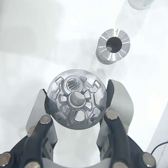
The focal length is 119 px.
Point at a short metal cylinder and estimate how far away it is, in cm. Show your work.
Position in the image: (113, 46)
Edges: (98, 43), (129, 50)
Apparent size = sqrt((129 - 98)^2 + (50 - 43)^2) = 32 px
Physical size ≈ 3.7 cm
Distance from the camera = focal length * physical size / apparent size = 119 * 3.7 / 32 = 13.8 cm
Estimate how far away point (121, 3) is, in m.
0.173
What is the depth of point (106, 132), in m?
0.080
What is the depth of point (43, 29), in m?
0.190
